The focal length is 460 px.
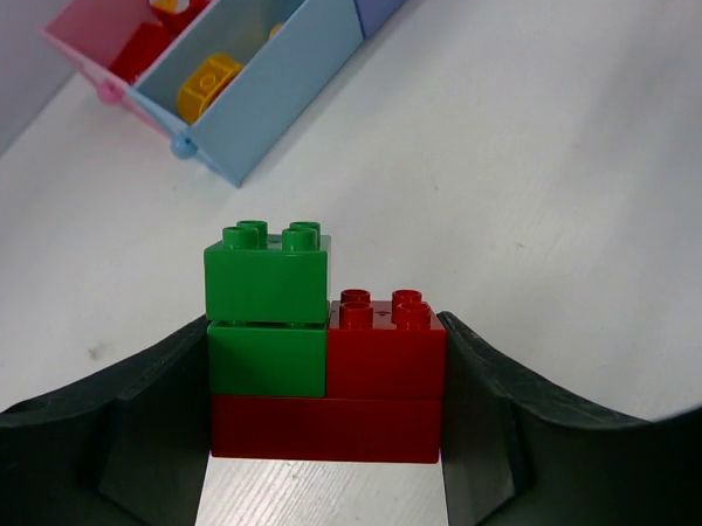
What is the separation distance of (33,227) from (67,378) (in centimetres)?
15.6

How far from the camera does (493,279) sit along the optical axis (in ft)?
0.920

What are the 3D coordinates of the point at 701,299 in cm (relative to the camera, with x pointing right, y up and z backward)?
(19.0, -2.0, -24.9)

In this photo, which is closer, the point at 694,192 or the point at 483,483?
the point at 483,483

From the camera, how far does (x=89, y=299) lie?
1.151 ft

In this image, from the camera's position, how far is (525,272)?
27.7 centimetres

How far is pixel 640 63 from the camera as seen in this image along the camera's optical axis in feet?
1.032

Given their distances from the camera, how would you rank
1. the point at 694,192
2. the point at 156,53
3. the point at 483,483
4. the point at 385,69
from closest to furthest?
the point at 483,483 < the point at 694,192 < the point at 385,69 < the point at 156,53

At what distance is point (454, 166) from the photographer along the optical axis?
1.044ft

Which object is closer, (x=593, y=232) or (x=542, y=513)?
(x=542, y=513)

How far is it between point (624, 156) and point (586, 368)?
0.458 ft

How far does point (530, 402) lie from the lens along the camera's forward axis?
0.078 metres

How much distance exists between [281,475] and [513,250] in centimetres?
19.5

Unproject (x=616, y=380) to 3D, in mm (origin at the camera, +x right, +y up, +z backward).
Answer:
(141, -63, -243)

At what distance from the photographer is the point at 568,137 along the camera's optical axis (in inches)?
12.05

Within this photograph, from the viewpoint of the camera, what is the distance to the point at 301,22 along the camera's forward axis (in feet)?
1.046

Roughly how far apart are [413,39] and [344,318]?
0.326m

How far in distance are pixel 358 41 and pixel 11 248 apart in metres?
0.352

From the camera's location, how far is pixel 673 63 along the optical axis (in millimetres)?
309

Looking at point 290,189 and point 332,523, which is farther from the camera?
point 290,189

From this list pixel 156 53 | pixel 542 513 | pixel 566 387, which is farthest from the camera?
pixel 156 53

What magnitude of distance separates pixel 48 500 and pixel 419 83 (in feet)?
1.158

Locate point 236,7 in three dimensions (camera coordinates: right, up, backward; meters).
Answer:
(-0.089, 0.198, -0.354)
